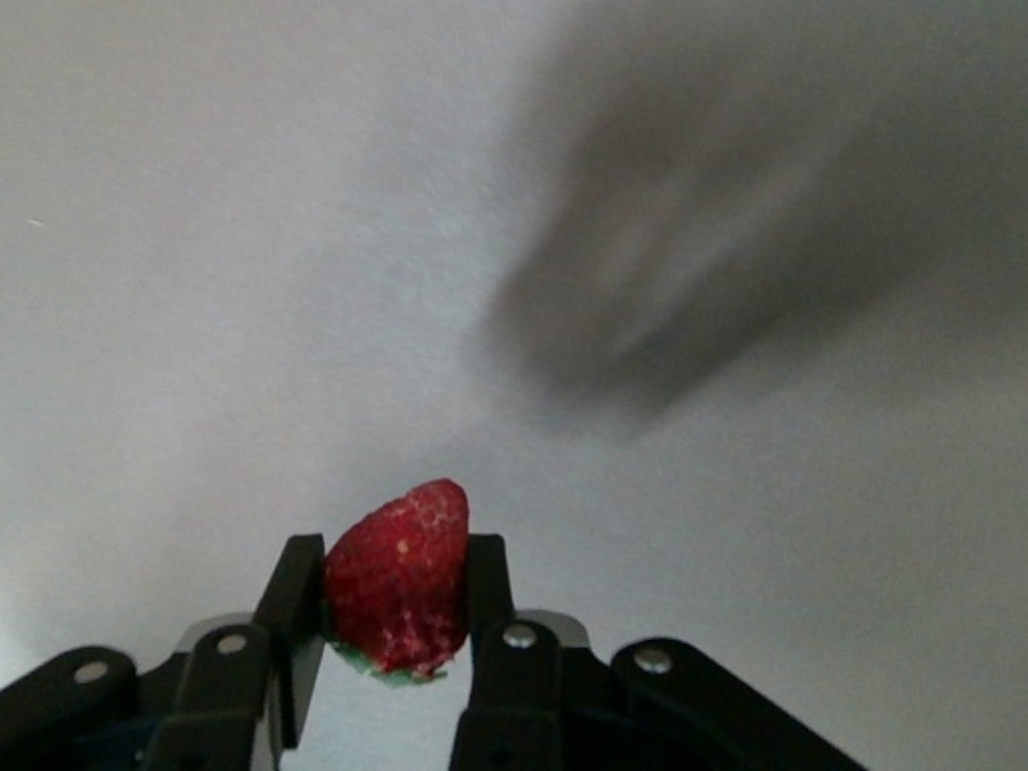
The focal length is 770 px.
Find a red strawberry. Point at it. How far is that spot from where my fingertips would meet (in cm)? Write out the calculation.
Where the fingertips would meet: pixel (396, 576), depth ≈ 16.4 cm
Red strawberry: pixel (395, 570), depth ≈ 13.9 cm
Forward = object depth − fingertip depth = 13.9 − 16.4 = -2.5 cm
Right of the fingertips ≈ 0.1 cm
Down from the fingertips ≈ -1.0 cm
Straight-line distance = √(forward² + right² + down²) = √((-2.5)² + 0.1² + (-1.0)²) = 2.7 cm
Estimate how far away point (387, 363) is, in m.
0.19
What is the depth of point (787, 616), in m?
0.19
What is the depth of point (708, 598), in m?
0.19
